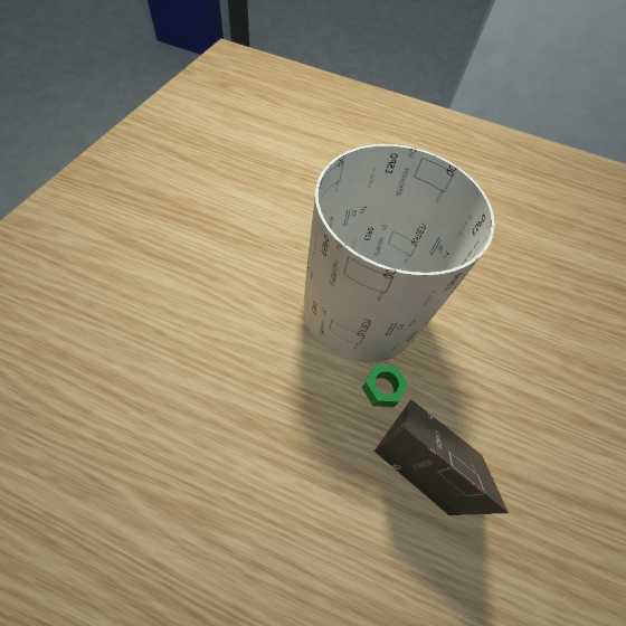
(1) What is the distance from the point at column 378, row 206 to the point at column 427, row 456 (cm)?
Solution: 21
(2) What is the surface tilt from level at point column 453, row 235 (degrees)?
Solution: 90
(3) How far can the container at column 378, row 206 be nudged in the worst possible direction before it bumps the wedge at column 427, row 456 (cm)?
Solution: 4
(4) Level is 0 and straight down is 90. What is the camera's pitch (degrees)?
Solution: 59
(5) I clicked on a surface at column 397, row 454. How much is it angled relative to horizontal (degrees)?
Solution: 90
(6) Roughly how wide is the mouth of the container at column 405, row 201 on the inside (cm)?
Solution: 12
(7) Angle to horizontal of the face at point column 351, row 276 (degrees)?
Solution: 90
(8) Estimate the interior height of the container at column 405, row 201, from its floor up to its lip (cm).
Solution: 14
